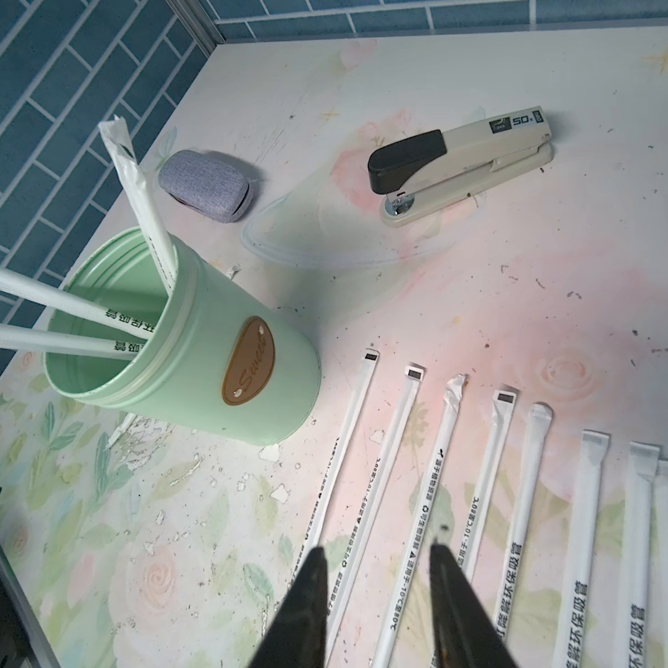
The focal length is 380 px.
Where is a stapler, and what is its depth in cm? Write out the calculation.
Position in the image: (435, 168)
Edge pixels: (374, 192), (549, 127)
Apparent size = sqrt((549 - 374)**2 + (192 - 127)**2) = 187 px
True size ~ 14.6 cm
Depth = focal length * true size / apparent size = 380 * 14.6 / 187 = 29.7 cm
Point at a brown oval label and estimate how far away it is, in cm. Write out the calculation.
Position in the image: (249, 369)
Edge pixels: (235, 405), (267, 325)
Apparent size = sqrt((267 - 235)**2 + (405 - 325)**2) = 86 px
True size ~ 5.5 cm
Depth = focal length * true size / apparent size = 380 * 5.5 / 86 = 24.3 cm
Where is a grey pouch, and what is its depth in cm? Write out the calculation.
Position in the image: (201, 182)
Edge pixels: (193, 208), (219, 160)
Apparent size = sqrt((219 - 193)**2 + (208 - 160)**2) = 55 px
True size ~ 6.2 cm
Depth = focal length * true size / apparent size = 380 * 6.2 / 55 = 42.8 cm
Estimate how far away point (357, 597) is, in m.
0.261
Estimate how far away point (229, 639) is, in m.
0.286
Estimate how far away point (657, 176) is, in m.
0.284
